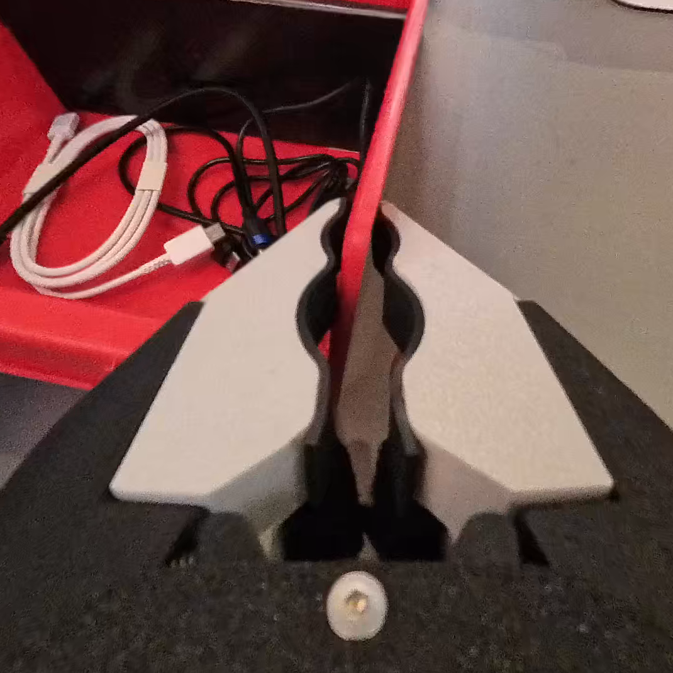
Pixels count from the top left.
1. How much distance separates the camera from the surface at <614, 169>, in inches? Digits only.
9.3
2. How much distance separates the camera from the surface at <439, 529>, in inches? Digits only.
6.8
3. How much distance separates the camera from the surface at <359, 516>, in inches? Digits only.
7.0
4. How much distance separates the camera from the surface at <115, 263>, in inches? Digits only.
8.3
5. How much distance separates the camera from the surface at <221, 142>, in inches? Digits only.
10.2
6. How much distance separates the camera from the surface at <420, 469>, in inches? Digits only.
2.9
